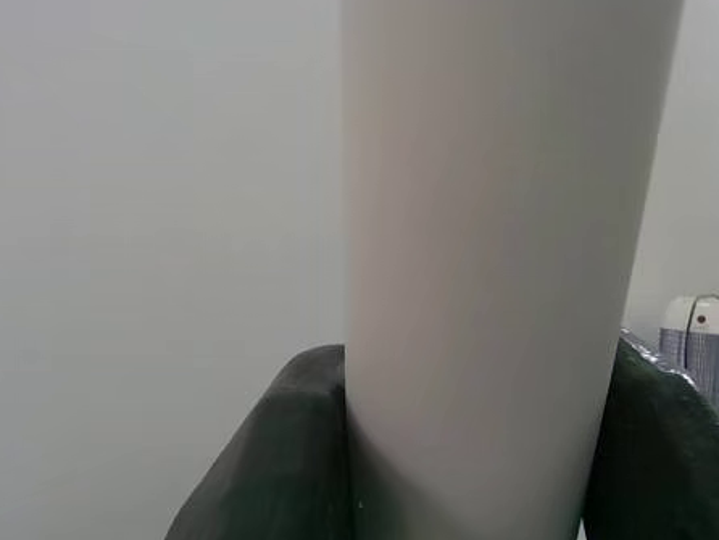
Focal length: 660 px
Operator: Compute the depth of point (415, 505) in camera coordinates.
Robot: 0.071 metres
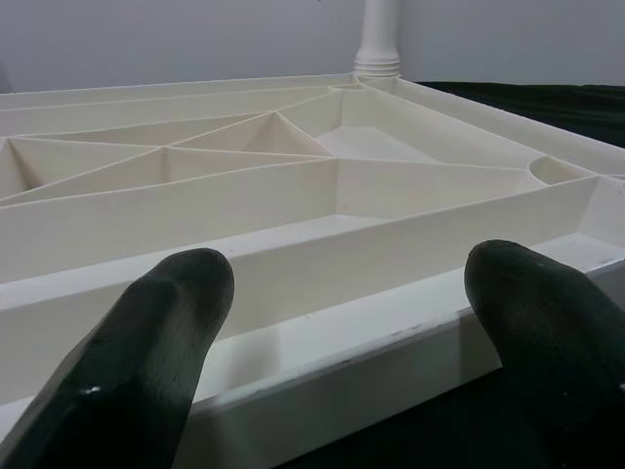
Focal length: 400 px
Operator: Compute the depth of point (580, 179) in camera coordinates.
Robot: 0.183 metres
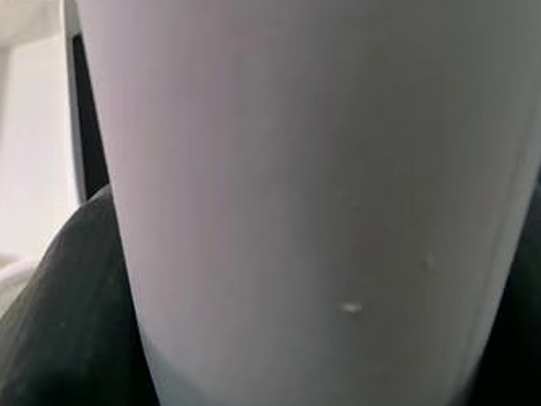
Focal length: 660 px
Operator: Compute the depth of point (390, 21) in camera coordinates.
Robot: 0.049 metres
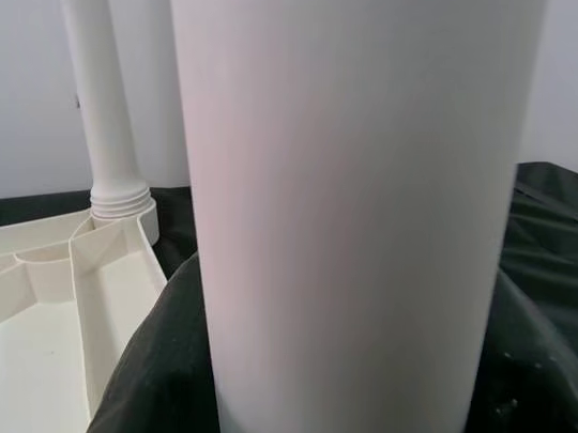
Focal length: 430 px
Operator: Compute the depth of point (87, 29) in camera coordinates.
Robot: 0.334 metres
